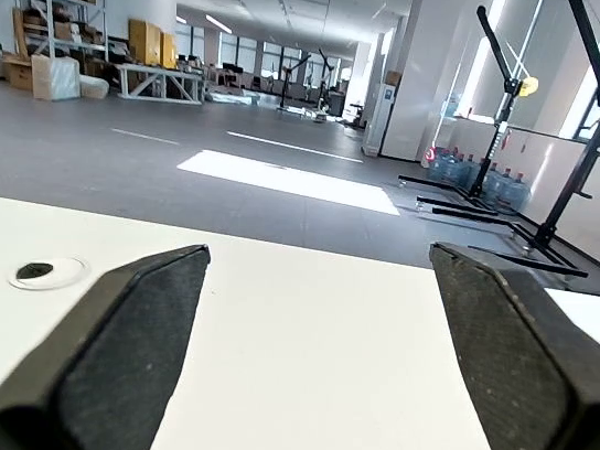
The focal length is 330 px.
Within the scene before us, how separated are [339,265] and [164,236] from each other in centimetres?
20.7

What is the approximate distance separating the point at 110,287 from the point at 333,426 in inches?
7.76

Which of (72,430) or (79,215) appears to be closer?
(72,430)

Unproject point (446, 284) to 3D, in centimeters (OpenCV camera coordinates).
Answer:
(4.0, 1.6, 9.1)

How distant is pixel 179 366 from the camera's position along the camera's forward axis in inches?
3.51

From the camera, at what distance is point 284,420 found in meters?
0.21

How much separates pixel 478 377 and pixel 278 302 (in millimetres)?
257

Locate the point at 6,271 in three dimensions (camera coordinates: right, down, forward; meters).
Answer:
(-0.251, 0.040, 0.296)

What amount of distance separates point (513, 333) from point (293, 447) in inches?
7.20

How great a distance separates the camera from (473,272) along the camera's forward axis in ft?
0.25

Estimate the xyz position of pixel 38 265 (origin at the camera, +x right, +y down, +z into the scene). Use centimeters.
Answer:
(-23.4, 3.6, 31.0)

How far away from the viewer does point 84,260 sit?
325 mm

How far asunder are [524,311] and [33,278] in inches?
13.90

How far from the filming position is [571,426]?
0.166ft

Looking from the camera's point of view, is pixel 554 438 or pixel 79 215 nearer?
pixel 554 438

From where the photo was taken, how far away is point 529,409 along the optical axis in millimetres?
58

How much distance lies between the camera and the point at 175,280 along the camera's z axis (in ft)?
0.27

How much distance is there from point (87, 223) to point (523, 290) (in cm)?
43.1

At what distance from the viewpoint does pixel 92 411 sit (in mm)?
59

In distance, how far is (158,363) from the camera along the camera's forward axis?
7.6 cm

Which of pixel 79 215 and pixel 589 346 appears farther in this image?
pixel 79 215
